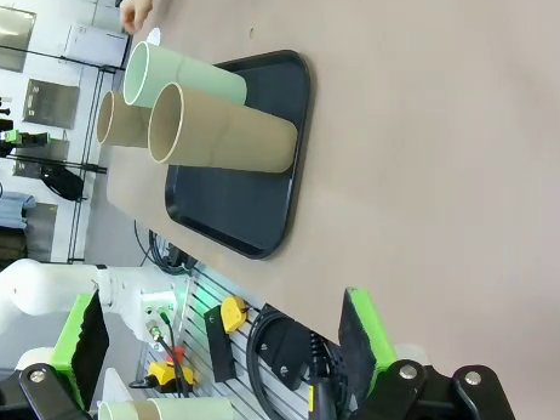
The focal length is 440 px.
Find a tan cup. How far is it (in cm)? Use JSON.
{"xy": [200, 130], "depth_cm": 42.8}
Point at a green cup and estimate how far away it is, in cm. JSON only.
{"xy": [154, 67], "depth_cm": 52.7}
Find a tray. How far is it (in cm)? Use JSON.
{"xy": [240, 209], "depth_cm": 59.6}
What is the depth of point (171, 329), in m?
0.95
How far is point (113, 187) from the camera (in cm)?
110.3
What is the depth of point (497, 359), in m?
0.27
